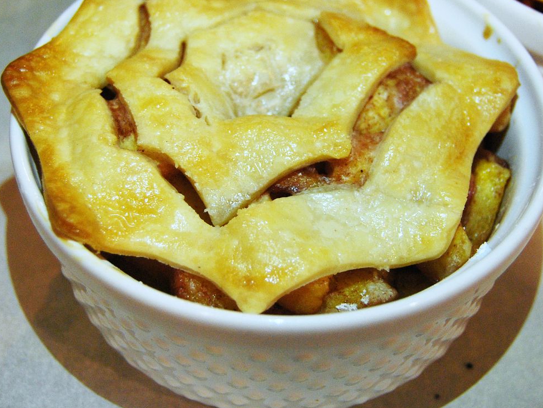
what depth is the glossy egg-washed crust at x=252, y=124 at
0.205 m
